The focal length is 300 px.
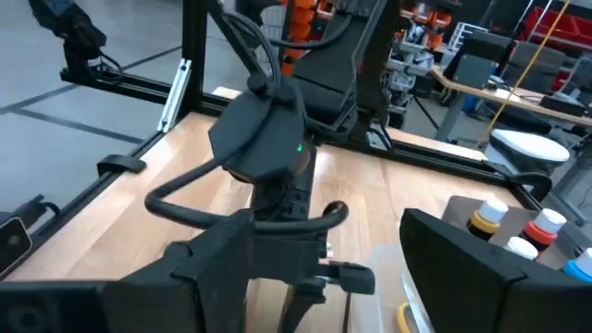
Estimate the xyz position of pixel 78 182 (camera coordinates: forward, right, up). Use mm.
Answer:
(1539, -1150, -81)

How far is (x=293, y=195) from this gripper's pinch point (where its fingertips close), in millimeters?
140

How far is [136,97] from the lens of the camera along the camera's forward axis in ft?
2.117

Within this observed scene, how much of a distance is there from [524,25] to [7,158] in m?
5.624

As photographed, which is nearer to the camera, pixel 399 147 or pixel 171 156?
pixel 171 156

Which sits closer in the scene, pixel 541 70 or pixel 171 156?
pixel 171 156

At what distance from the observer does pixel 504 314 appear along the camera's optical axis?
59 mm

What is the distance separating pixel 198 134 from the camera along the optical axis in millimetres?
572

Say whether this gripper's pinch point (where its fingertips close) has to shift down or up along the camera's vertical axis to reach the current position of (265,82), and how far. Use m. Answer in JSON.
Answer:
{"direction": "up", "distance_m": 0.076}

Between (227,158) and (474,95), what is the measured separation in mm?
2205

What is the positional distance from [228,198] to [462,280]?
0.391 m

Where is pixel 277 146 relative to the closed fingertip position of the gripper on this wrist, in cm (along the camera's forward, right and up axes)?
(8.2, -2.3, 3.2)

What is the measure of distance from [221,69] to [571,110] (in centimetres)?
305.5

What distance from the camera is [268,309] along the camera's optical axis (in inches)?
12.01

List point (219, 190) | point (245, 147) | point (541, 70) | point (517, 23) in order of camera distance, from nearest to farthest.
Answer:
point (245, 147), point (219, 190), point (541, 70), point (517, 23)

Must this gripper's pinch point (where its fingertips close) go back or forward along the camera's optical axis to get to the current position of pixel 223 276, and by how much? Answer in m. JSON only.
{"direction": "back", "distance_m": 0.035}

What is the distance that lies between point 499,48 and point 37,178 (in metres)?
2.773

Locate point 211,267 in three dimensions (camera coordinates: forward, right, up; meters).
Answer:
(0.066, -0.019, -0.023)

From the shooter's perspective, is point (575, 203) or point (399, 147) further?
point (575, 203)

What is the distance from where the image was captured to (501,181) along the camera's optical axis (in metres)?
0.656

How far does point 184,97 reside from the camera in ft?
2.020

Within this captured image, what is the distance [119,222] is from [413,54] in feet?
6.817

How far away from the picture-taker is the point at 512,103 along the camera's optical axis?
1.904 meters

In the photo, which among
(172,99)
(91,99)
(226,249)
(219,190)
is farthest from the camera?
(91,99)

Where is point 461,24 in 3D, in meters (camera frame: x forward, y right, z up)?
(4.029, 2.226, 1.951)

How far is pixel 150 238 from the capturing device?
1.139 feet

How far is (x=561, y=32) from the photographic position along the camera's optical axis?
3.806 m
